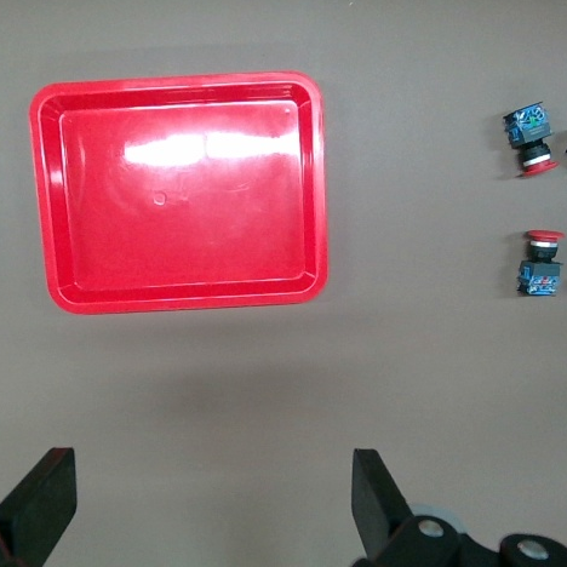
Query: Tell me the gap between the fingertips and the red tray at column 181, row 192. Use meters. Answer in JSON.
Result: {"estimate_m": 0.440}
